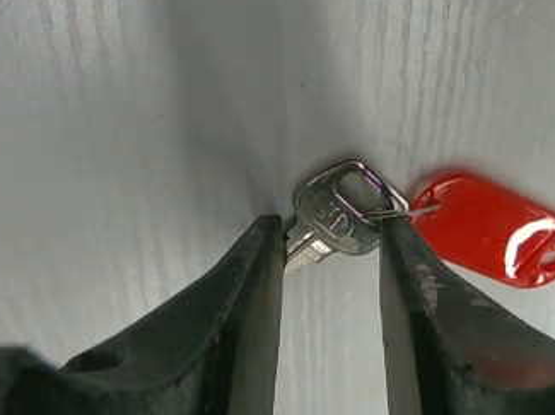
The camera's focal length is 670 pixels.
Centering the tool tip on the red-tagged key seen at <485, 227> calls for a sideways translation of 1.5 inches to the right.
